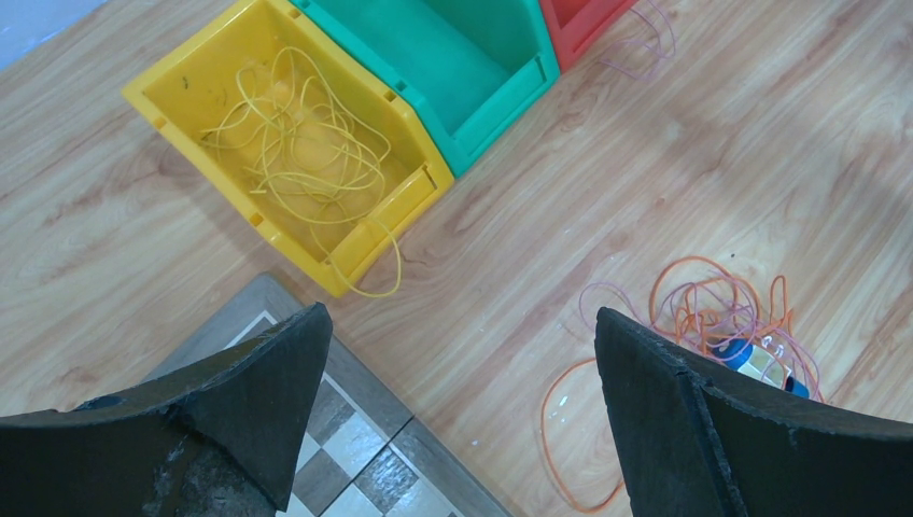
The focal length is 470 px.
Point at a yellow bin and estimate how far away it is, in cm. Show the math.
Position in the image: (185, 94)
Edge pixels: (198, 34), (399, 235)
Size in pixels = sqrt((399 - 198)**2 + (235 - 34)**2) = 284 px
Real size ~ 18.3 cm
Distance from the camera = focal length * real size / size in pixels = 470 * 18.3 / 284 = 30.3 cm
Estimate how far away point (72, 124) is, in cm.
36.2
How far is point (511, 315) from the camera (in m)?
0.35
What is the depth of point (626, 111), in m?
0.39
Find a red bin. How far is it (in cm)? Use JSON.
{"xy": [569, 26], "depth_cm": 35.2}
